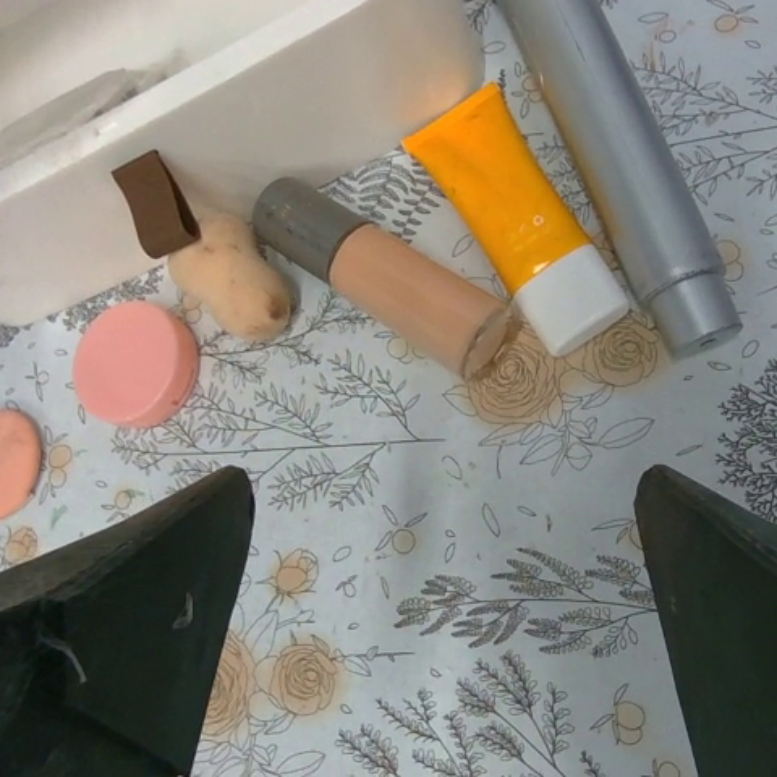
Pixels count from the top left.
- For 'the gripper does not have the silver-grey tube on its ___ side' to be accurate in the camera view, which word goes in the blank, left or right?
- Left
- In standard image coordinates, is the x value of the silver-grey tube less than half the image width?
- No
